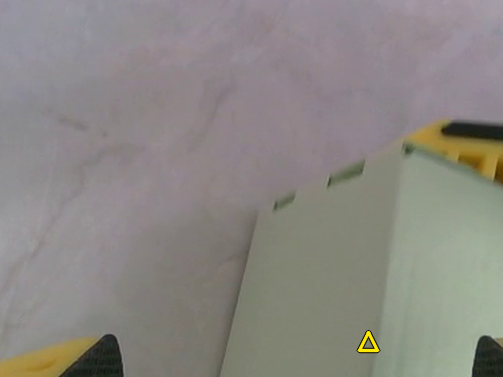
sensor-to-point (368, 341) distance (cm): 11
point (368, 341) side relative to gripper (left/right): right
